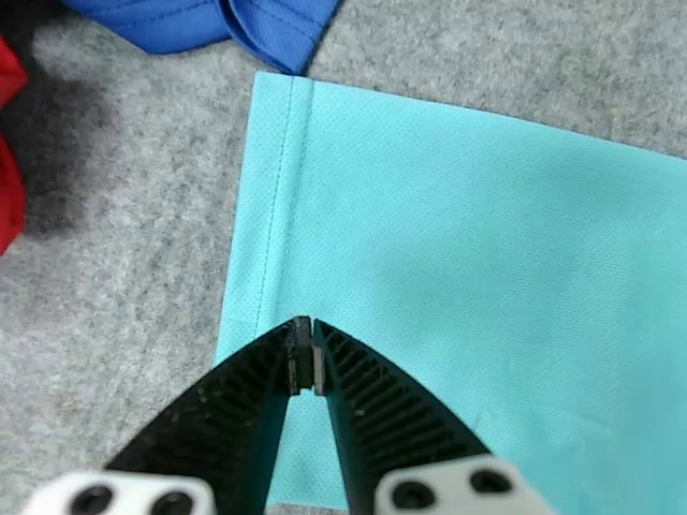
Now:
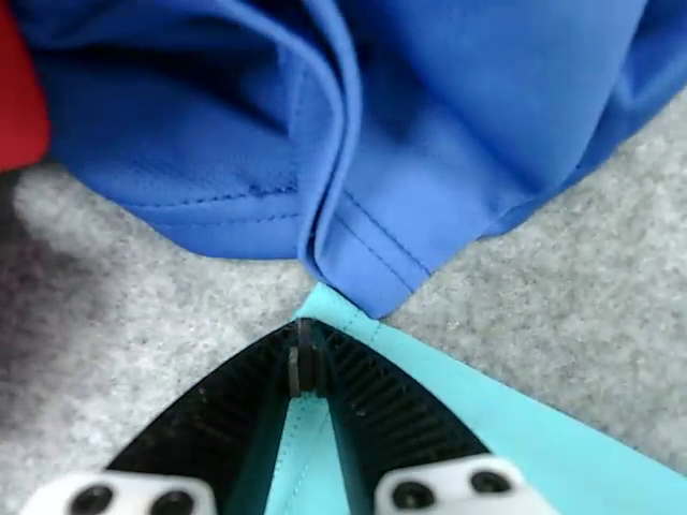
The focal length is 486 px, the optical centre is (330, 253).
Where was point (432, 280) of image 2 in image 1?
[329, 34]
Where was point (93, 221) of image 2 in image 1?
[85, 52]
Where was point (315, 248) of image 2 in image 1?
[234, 29]
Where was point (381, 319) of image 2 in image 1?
[305, 78]
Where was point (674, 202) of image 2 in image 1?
out of view
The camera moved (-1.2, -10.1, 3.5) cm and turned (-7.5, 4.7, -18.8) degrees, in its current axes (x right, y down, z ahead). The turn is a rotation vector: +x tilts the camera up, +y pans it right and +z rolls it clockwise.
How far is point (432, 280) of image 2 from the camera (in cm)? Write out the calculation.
Match in image 1: (329, 34)
Lens distortion: small
Without the rotation = (329, 34) rotated by (7.5, -4.7, 18.8) degrees = (375, -40)
Disparity in y = -40 − 280 = -320 px
Pixels from centre = -40 − 253 = -293 px
Depth = (focal length × move down − pixels from centre × move ahead) ÷ disparity = (486 × (-10.1) − (-293) × 3.5) ÷ (-320) = (-4908.6 − (-1025.5)) ÷ (-320) = -3883.1 ÷ (-320) = 12.1 cm
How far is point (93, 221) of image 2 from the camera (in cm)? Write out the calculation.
Match in image 1: (85, 52)
Lens distortion: small
Without the rotation = (85, 52) rotated by (7.5, -4.7, 18.8) degrees = (112, -123)
Disparity in y = -123 − 221 = -344 px
Pixels from centre = -123 − 253 = -376 px
Depth = (focal length × move down − pixels from centre × move ahead) ÷ disparity = (486 × (-10.1) − (-376) × 3.5) ÷ (-344) = (-4908.6 − (-1316)) ÷ (-344) = -3592.6 ÷ (-344) = 10.4 cm
